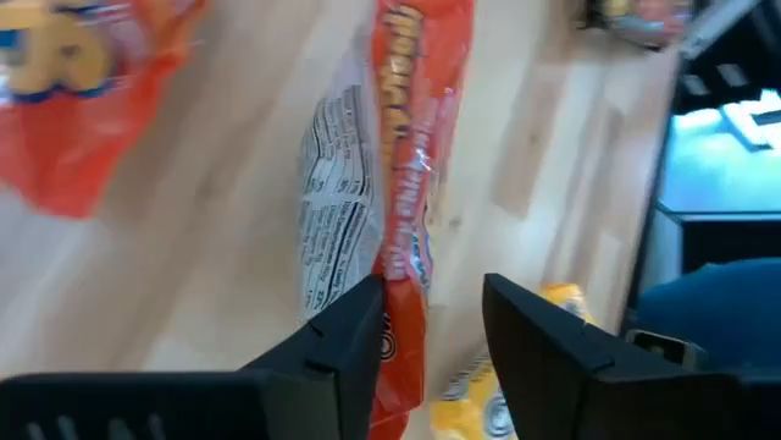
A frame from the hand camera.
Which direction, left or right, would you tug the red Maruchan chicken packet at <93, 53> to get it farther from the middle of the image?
left
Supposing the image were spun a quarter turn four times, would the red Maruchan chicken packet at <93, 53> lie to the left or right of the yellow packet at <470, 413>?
left
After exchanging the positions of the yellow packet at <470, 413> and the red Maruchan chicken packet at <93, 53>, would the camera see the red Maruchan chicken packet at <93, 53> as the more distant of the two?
yes
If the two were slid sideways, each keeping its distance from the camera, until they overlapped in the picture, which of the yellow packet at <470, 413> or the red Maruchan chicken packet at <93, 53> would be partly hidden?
the yellow packet
